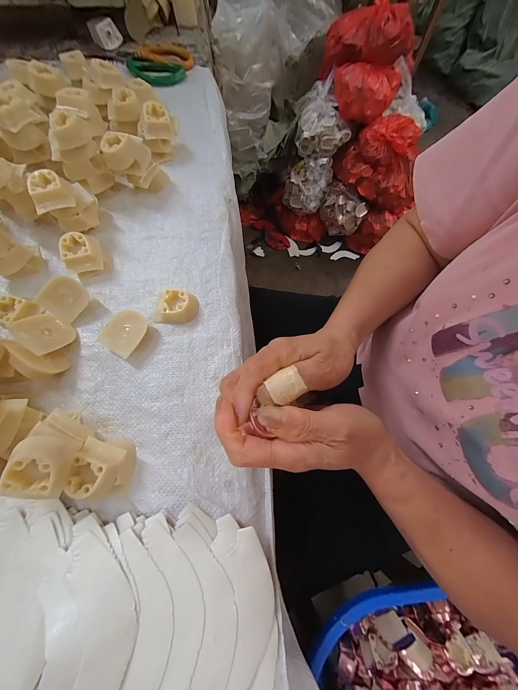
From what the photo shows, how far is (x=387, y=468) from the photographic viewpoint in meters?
0.181

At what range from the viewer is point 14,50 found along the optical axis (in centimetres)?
46.1

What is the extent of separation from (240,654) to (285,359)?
22.2 centimetres

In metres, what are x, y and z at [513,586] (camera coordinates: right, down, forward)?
(0.165, 0.156, 0.161)

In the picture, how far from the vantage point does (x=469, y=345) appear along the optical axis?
0.618 ft

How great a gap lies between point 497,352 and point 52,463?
1.081 ft

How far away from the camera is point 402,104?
95.0cm

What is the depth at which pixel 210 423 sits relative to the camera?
9.55 inches

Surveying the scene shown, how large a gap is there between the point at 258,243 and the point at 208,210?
2.934ft

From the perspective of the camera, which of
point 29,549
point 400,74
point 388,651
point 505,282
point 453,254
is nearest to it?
point 505,282

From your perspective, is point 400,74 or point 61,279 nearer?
point 61,279

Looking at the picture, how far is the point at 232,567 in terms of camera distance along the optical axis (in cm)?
19.8

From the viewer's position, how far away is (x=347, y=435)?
6.15 inches

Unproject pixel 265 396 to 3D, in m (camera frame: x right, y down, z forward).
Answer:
(0.004, 0.034, 0.163)

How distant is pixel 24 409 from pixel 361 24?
4.579 feet

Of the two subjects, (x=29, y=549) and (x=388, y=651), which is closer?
(x=29, y=549)

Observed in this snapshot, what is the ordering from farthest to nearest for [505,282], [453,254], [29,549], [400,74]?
[400,74] → [453,254] → [29,549] → [505,282]

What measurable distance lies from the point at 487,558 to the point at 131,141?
1.639 ft

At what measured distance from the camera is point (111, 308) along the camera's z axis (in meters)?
0.282

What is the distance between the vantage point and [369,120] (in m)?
0.912

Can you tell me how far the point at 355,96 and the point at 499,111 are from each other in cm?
96.3

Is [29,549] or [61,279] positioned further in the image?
[61,279]

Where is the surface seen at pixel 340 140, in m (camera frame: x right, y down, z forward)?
(0.309, -0.781, 0.947)
